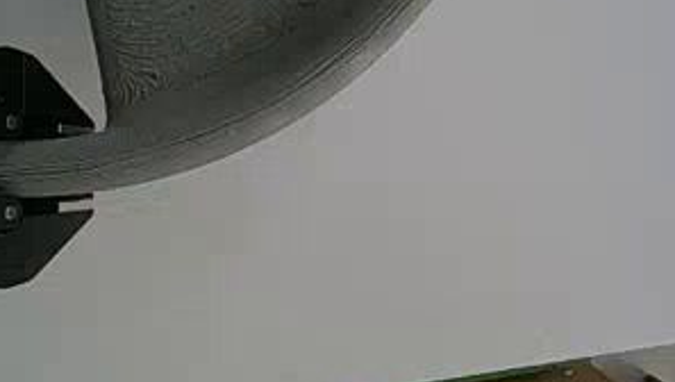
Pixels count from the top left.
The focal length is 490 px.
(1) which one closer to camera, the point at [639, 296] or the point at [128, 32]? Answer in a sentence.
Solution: Comparing the point at [639, 296] with the point at [128, 32], the nearer to the camera is the point at [128, 32].
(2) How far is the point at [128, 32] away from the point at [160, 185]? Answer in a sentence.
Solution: The distance from the point at [128, 32] to the point at [160, 185] is 4.6 inches.
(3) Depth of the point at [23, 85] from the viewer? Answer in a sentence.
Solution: The z-distance from the camera to the point at [23, 85] is 4.4 inches.
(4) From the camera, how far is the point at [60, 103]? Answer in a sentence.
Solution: The photo places the point at [60, 103] at a depth of 4.9 inches.
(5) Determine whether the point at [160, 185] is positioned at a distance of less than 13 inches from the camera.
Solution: Yes.
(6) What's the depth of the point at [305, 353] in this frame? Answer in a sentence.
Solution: From where the picture was taken, the point at [305, 353] is about 10.3 inches away.
